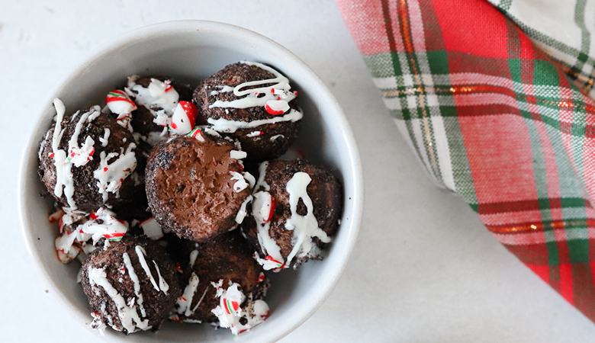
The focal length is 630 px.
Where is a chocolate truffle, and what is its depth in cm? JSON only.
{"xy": [88, 160], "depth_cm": 19.3}
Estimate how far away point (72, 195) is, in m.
0.196
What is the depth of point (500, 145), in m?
0.243
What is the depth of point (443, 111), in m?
0.239
